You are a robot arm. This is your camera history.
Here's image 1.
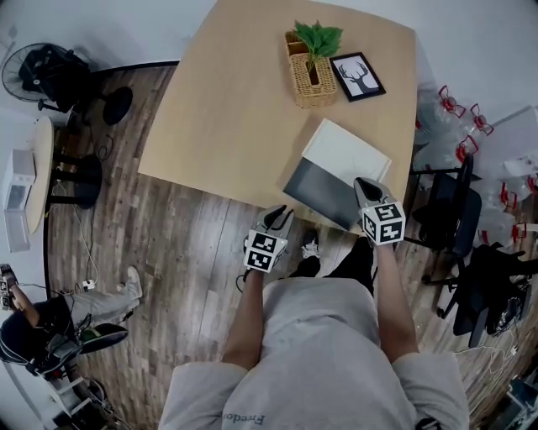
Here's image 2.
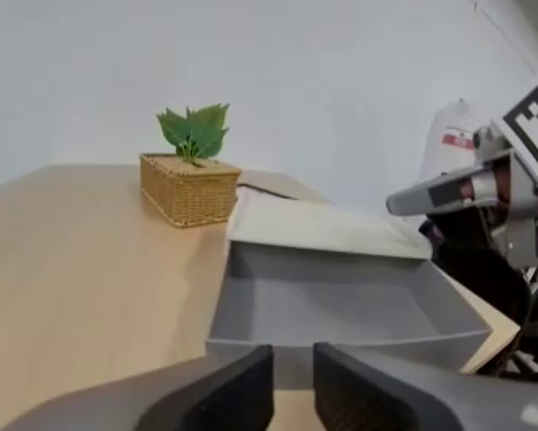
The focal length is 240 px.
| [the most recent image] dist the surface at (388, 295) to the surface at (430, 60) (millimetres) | 1536 |
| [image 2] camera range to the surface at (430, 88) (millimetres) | 1180 |
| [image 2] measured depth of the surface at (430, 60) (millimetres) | 1121 |
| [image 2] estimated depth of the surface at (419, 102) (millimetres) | 1191 |
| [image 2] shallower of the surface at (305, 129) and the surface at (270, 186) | surface at (270, 186) |
